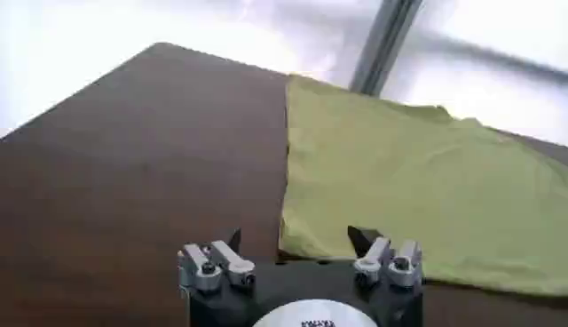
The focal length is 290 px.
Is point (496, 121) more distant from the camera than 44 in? No
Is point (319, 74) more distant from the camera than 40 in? No
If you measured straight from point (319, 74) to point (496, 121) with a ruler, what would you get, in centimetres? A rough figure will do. 45 cm
